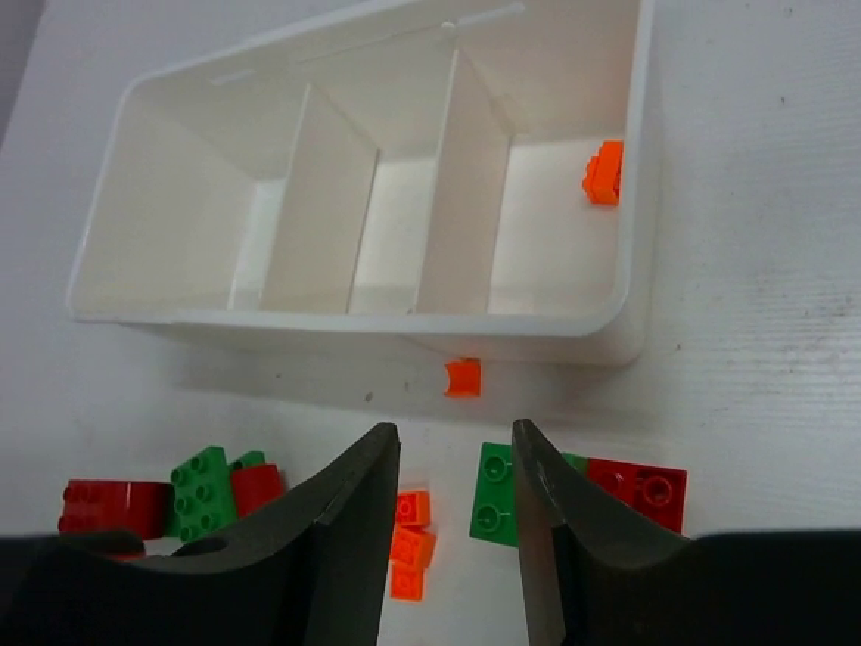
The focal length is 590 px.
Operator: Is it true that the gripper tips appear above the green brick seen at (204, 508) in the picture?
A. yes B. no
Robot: A
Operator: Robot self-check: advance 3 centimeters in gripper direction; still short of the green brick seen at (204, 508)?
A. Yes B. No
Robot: A
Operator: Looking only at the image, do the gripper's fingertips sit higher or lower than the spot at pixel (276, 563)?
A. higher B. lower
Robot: A
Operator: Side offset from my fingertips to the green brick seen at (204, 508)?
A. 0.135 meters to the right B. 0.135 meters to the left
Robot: B
